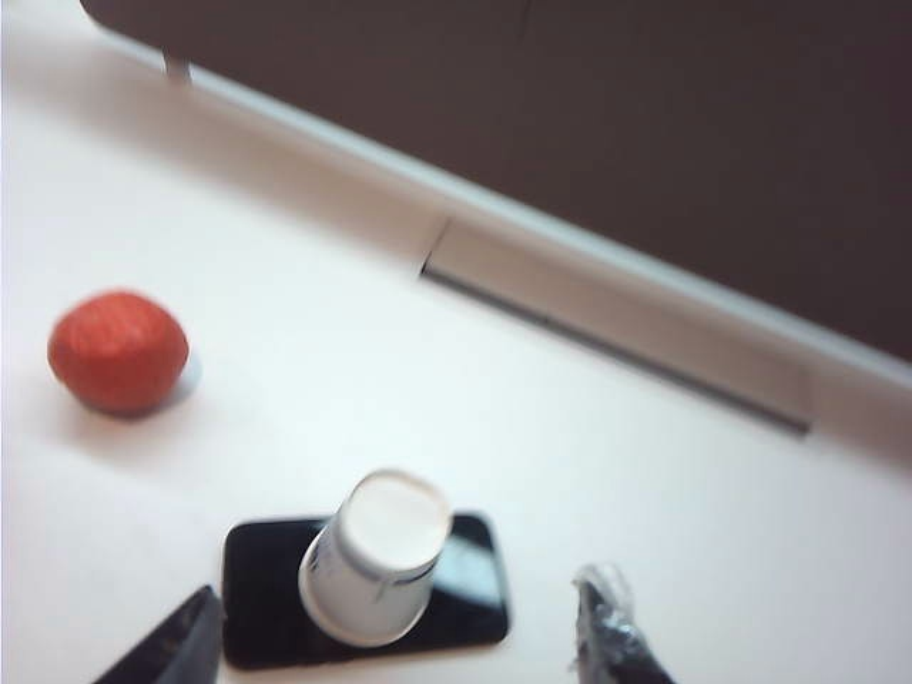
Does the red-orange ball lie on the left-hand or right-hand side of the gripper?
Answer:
Left.
